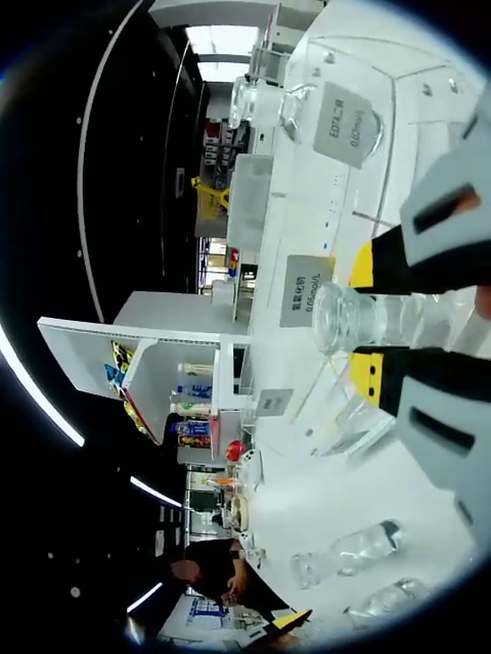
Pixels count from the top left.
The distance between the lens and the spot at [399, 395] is 6 centimetres.
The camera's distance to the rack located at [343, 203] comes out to 10 centimetres.
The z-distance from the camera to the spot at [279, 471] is 42 centimetres.
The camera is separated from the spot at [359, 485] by 16 centimetres.
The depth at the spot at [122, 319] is 284 centimetres.
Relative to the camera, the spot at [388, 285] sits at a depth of 7 centimetres.
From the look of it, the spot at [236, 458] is 74 centimetres from the camera.
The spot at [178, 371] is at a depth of 106 centimetres.
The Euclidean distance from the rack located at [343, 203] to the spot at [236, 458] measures 91 centimetres.
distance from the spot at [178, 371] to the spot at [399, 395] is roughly 111 centimetres
